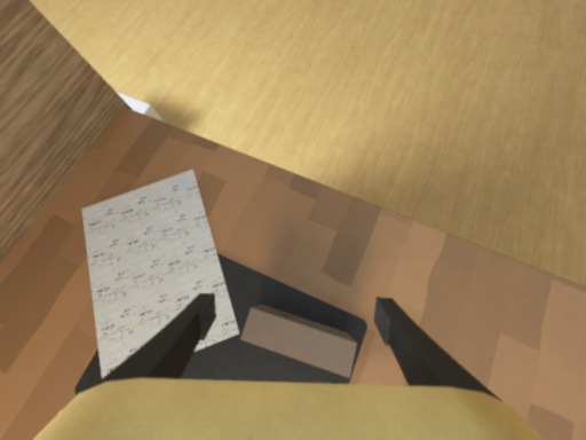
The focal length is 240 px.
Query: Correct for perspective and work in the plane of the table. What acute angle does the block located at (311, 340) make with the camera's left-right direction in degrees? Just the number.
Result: 17
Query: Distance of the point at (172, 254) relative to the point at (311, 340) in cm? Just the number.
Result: 27
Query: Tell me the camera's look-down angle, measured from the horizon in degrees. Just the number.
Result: 73
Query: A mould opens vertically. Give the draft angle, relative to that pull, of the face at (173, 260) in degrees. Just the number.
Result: 90
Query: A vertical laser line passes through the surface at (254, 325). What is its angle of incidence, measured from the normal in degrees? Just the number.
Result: 0
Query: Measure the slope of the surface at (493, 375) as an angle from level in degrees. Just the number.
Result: 0
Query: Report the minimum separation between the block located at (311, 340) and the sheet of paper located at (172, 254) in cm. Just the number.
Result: 2
